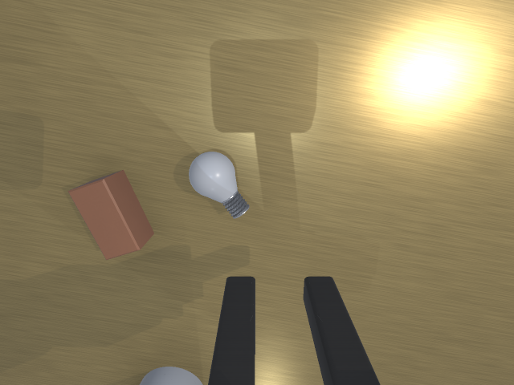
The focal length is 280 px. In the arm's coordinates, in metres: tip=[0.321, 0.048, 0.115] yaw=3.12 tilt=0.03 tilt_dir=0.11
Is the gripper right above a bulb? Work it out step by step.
Bulb: at (218, 181)
Where the gripper would land: (274, 232)
Error right in the image ≈ -0.030 m
Error up in the image ≈ 0.039 m
Image right, in the arm's axes = (cos(yaw), sin(yaw)) = (cos(3.12), sin(3.12)) = (-1.000, 0.022)
Image up, in the arm's axes = (-sin(yaw), cos(yaw)) = (-0.022, -1.000)
Move = error right * image right + error up * image up = -0.030 * (-1.000, 0.022) + 0.039 * (-0.022, -1.000) = (0.029, -0.040) m
Target = tip + move = (0.321, 0.048) + (0.029, -0.040) = (0.350, 0.008) m
Distance to move = sqrt(0.029^2 + (-0.040)^2) = 0.049 m
Lined up (within 0.02 m)? 0.049 >= 0.02, so no
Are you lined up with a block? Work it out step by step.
Block: at (112, 214)
Where the gripper would land: (274, 232)
Error right in the image ≈ -0.087 m
Error up in the image ≈ 0.020 m
Image right, in the arm's axes = (cos(yaw), sin(yaw)) = (cos(3.12), sin(3.12)) = (-1.000, 0.022)
Image up, in the arm's axes = (-sin(yaw), cos(yaw)) = (-0.022, -1.000)
Move = error right * image right + error up * image up = -0.087 * (-1.000, 0.022) + 0.020 * (-0.022, -1.000) = (0.087, -0.022) m
Target = tip + move = (0.321, 0.048) + (0.087, -0.022) = (0.408, 0.026) m
Distance to move = sqrt(0.087^2 + (-0.022)^2) = 0.090 m
Lined up (within 0.02 m)? 0.090 >= 0.02, so no
